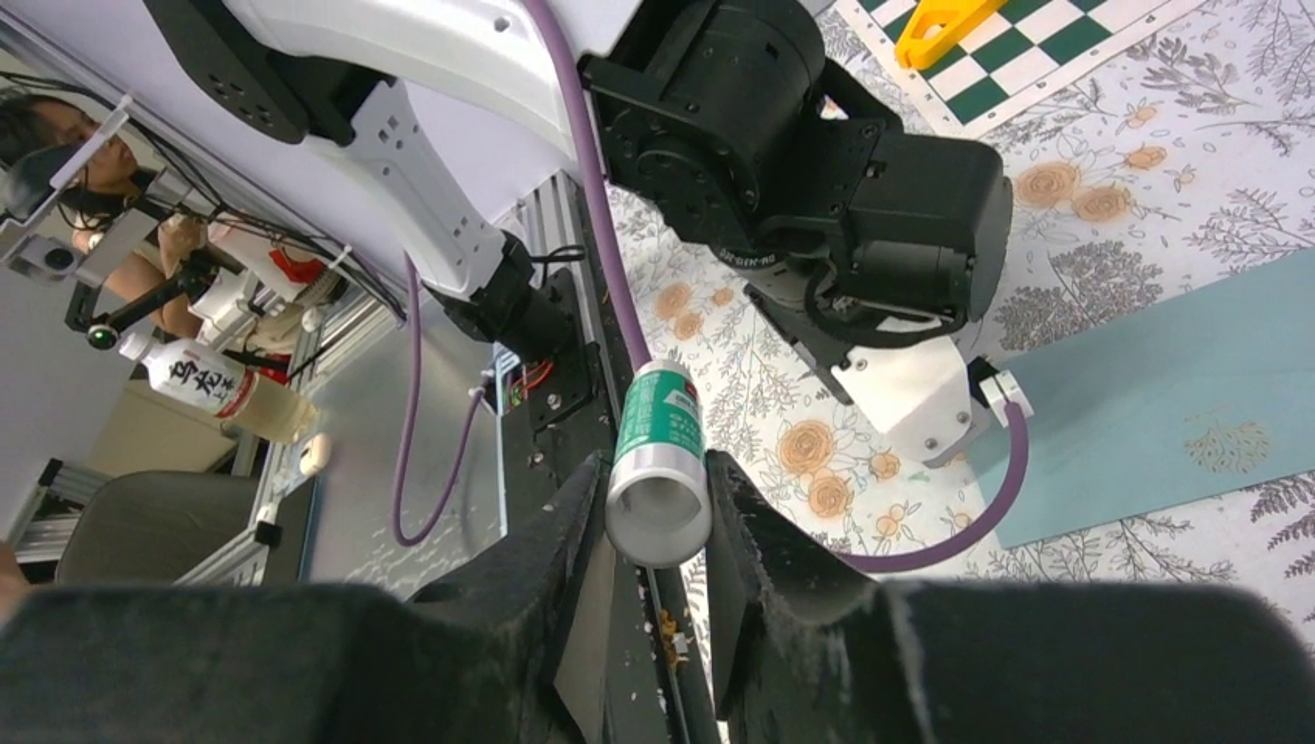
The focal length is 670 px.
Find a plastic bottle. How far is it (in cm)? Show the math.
Pixel: (199, 375)
Edge pixels: (205, 409), (227, 360)
Span in the image = sqrt((227 - 205)**2 + (409 - 360)**2) = 54 px
Physical span ~ 6.8 cm
Depth = focal length * physical span / span in the image = 670 * 6.8 / 54 = 84.4 cm
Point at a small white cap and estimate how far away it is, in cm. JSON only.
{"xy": [134, 344], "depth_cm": 80.1}
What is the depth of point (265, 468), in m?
0.935
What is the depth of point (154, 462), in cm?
214.0
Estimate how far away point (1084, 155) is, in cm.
43.9
